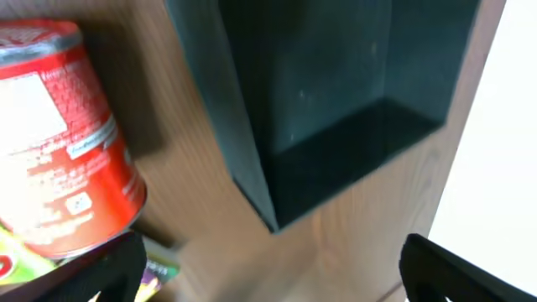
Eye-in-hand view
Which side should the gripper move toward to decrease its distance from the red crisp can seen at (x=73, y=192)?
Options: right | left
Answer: left
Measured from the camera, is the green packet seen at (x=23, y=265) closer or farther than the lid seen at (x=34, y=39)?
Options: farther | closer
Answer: farther
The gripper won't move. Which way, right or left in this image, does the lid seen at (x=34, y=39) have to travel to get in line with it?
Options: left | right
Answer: right
